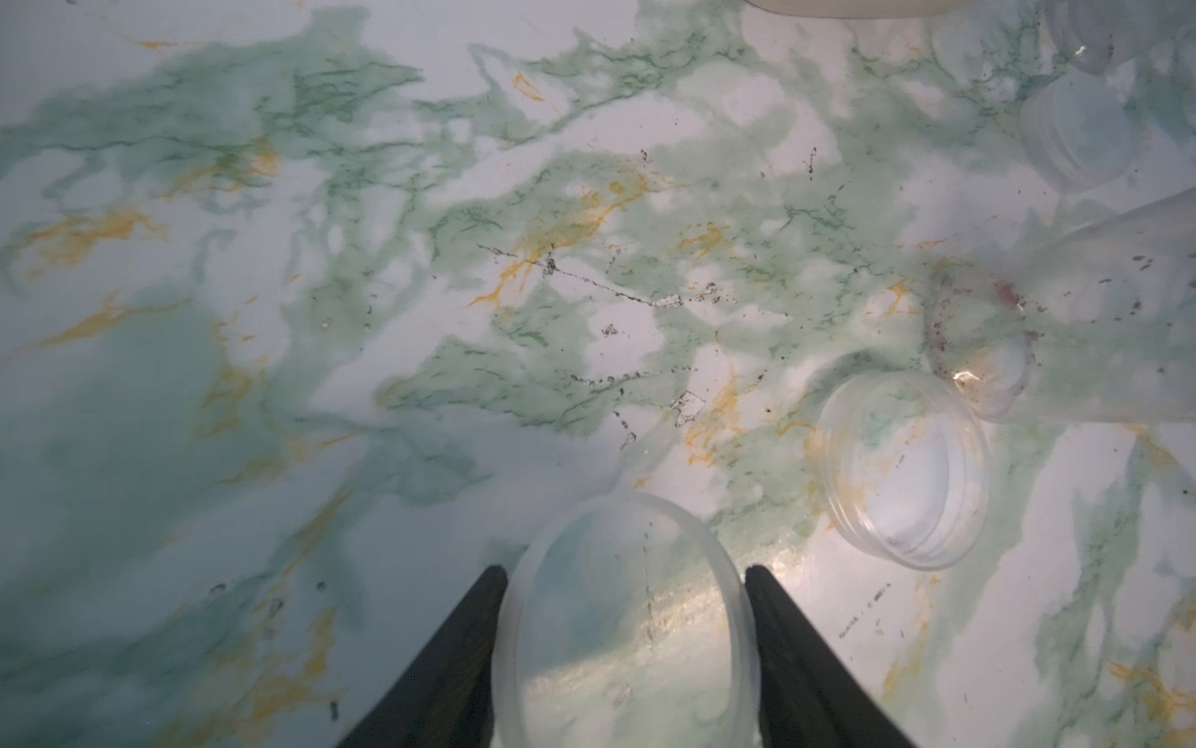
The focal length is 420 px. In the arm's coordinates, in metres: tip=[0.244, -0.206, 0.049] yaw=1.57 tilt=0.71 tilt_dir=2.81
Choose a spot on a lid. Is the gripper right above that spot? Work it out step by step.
Lid: pixel (621, 642)
Where the gripper would land: (586, 549)
Error right in the picture: about 0.012 m
Error up in the picture: about -0.026 m
Picture right, in the arm's axes = (cos(yaw), sin(yaw)) = (cos(1.57), sin(1.57)) = (0.001, 1.000)
Picture up, in the arm's axes = (-sin(yaw), cos(yaw)) = (-1.000, 0.001)
Move = error right * picture right + error up * picture up = 0.012 * (0.001, 1.000) + (-0.026) * (-1.000, 0.001) = (0.026, 0.012) m
New position = tip + move = (0.244, -0.206) + (0.026, 0.012) = (0.270, -0.194) m
Distance to move = sqrt(0.026^2 + 0.012^2) = 0.029 m
Lined up (within 0.02 m)? 0.029 >= 0.02, so no
